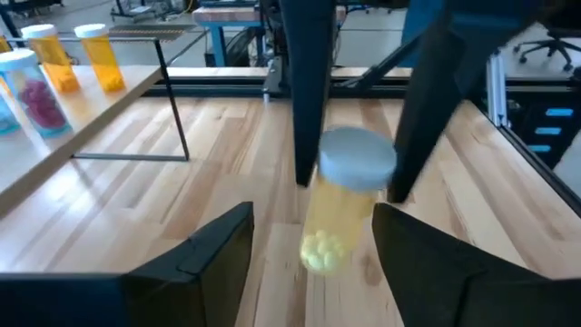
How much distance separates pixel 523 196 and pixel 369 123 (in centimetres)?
25.3

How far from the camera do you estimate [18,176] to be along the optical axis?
0.20 metres

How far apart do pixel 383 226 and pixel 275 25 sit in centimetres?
54.1

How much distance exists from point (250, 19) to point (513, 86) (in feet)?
4.27

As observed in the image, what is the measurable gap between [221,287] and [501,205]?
0.40 m

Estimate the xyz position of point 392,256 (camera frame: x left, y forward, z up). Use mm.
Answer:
(-31, 91, -28)

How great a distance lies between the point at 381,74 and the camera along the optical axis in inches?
22.85

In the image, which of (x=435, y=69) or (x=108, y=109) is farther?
(x=108, y=109)

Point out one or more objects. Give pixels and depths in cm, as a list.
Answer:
- pale yellow bottle [343, 208]: 10.6 cm

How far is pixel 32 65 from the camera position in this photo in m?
0.21

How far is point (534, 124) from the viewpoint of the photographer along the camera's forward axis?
60.0cm

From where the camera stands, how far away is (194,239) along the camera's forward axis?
0.07m

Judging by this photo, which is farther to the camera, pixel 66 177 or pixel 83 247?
pixel 66 177

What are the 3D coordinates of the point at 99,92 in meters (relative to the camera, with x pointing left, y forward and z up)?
(0.205, 0.309, 0.078)

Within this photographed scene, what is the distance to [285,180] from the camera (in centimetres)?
41.4

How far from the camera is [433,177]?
0.41 m

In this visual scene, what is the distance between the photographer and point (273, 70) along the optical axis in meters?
0.69

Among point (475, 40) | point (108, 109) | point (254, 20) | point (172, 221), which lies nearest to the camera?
point (475, 40)
